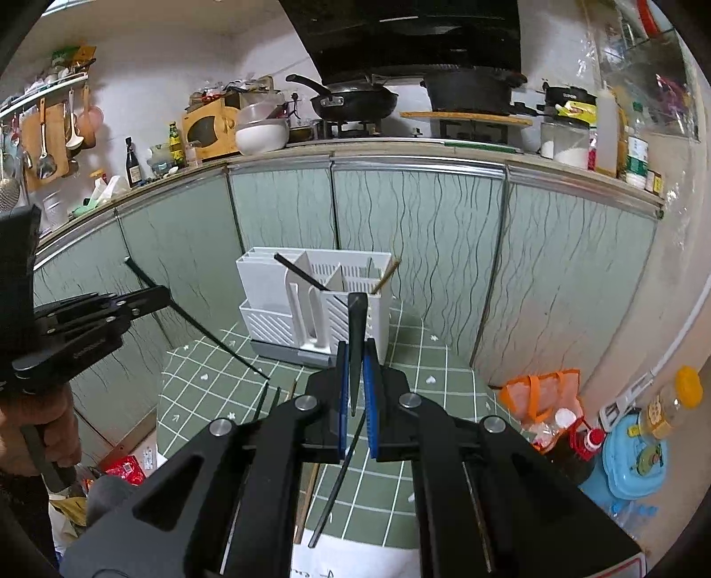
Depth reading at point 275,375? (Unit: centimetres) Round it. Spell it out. forty-four centimetres
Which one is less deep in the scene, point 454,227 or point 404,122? point 454,227
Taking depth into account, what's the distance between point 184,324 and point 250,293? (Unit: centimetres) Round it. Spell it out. sixty centimetres
